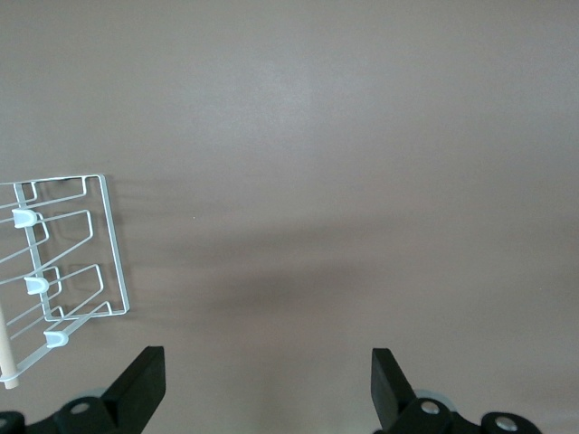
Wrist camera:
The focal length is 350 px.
Query: How far from the camera would you say pixel 43,301 is?
Result: Roughly 554 mm.
Query: Estimate the real-world distance between pixel 463,183 and pixel 39,113.
Result: Roughly 650 mm.
Query: quick q: pixel 302,326 under 390 mm from the cam? (yes/no)
Result: No.
Query: Depth of pixel 39,113 from the viewer?
Result: Roughly 513 mm.
